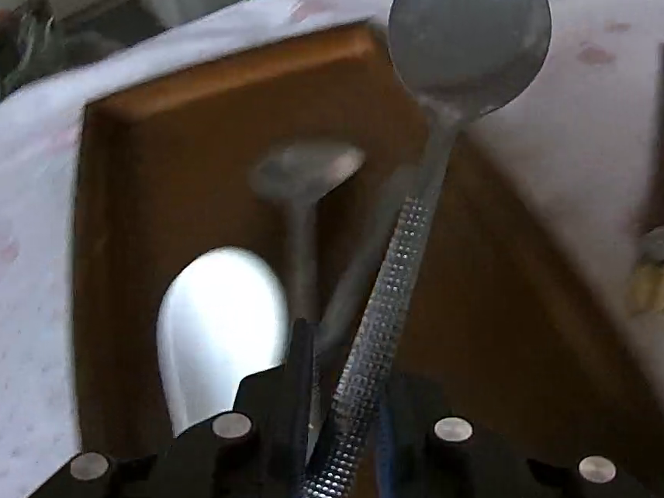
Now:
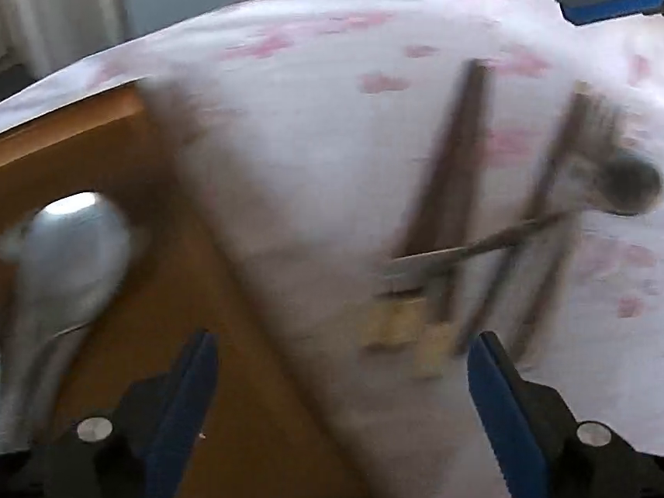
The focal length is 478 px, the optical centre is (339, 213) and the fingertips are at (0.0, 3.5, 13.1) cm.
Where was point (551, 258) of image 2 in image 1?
out of view
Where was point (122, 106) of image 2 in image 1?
[354, 43]
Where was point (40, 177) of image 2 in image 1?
[257, 110]
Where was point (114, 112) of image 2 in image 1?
[343, 48]
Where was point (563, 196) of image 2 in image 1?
out of view
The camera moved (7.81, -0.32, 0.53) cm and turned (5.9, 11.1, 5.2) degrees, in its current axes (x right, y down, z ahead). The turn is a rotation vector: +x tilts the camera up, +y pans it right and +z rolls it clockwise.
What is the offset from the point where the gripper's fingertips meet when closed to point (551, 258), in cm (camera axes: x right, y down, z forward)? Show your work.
Match in image 1: out of view, so can't triangulate
Estimated depth ≈ 20.3 cm
Right of the camera ≈ 9.7 cm
Down from the camera ≈ 2.0 cm
From the fingertips = (right, down, depth) − fingertips = (9.7, 2.0, 20.3) − (0.0, 3.5, 13.1) = (9.7, -1.5, 7.2) cm
Would closing now pinch that exact spot? no
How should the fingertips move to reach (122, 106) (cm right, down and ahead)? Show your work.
Match in image 1: (354, 43)
Lens distortion: too large to triangulate
Estimated depth ≈ 26.5 cm
Right of the camera ≈ -13.2 cm
Down from the camera ≈ -6.5 cm
From the fingertips = (right, down, depth) − fingertips = (-13.2, -6.5, 26.5) − (0.0, 3.5, 13.1) = (-13.2, -10.0, 13.4) cm
Would closing now pinch that exact spot? no
